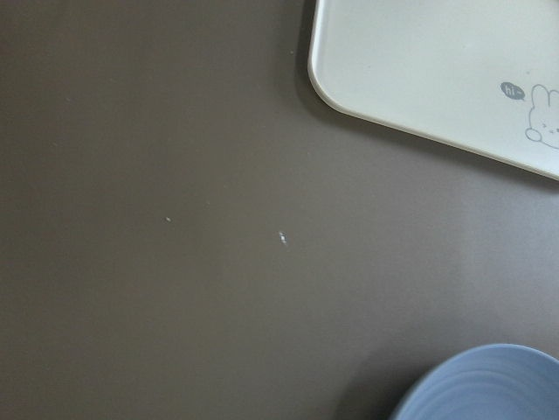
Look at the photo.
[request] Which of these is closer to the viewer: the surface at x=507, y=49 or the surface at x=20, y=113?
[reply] the surface at x=20, y=113
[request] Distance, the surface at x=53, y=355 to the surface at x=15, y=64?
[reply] 19 cm
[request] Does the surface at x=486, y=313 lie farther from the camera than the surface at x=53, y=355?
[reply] yes
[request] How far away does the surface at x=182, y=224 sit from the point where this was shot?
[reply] 28 cm
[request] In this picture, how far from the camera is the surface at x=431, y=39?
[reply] 39 cm
